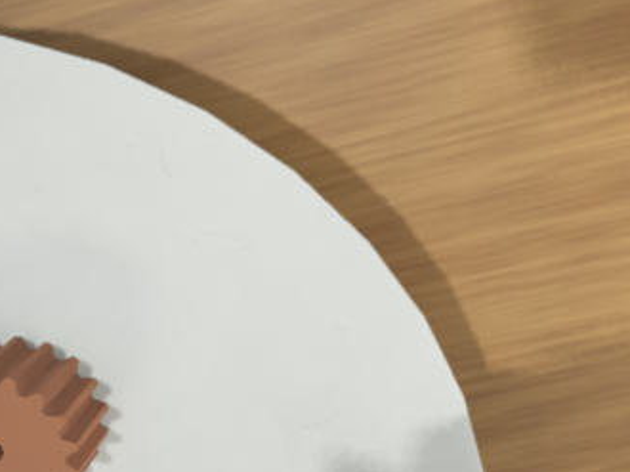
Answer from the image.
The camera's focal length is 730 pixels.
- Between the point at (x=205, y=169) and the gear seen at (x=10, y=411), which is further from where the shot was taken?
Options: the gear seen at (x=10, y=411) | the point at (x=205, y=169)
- the gear seen at (x=10, y=411)
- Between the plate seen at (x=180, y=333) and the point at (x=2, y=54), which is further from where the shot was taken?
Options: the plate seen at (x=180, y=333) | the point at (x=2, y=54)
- the plate seen at (x=180, y=333)
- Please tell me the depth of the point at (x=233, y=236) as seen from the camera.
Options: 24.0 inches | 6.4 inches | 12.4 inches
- 6.4 inches
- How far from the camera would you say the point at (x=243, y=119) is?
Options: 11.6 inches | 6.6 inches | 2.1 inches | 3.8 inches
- 6.6 inches
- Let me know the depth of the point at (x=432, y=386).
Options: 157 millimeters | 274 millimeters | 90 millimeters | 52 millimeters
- 157 millimeters
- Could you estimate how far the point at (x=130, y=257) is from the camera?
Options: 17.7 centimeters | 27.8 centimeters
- 17.7 centimeters
